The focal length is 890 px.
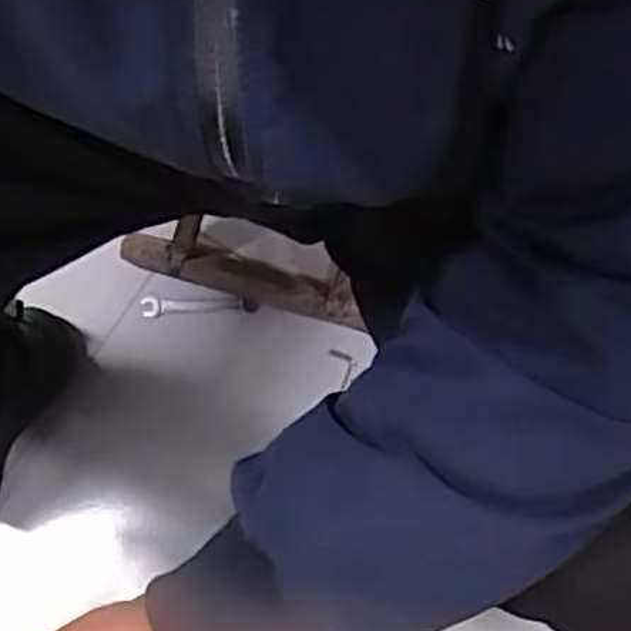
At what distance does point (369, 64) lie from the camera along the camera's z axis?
0.286 m

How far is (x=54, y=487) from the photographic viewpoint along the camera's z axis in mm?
870

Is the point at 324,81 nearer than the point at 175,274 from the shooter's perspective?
Yes

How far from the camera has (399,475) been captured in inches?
12.83

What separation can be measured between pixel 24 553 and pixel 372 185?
2.566 ft

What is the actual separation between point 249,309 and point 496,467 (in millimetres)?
623

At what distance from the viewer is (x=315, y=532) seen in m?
0.332

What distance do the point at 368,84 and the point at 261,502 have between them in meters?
0.166

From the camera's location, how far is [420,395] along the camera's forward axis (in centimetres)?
34.0

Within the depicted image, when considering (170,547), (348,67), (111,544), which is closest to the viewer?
(348,67)

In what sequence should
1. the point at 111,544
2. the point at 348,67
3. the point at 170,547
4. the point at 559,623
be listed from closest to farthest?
the point at 348,67 → the point at 559,623 → the point at 170,547 → the point at 111,544

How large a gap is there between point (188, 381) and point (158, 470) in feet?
0.312

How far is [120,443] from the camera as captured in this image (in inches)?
35.00

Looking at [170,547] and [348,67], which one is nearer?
[348,67]

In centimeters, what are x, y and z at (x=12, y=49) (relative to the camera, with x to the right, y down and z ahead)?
(-10.0, -8.8, 29.5)

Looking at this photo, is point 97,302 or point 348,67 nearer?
point 348,67

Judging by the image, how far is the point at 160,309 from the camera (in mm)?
922

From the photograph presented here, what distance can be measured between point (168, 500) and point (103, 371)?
148 mm

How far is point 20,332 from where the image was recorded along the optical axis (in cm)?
80.7

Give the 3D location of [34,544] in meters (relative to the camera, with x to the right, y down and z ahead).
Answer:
(-0.306, 0.250, 0.963)

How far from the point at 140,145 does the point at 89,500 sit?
623 mm

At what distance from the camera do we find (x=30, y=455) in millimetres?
872

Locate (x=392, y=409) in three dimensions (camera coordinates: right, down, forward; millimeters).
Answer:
(30, 37, 349)
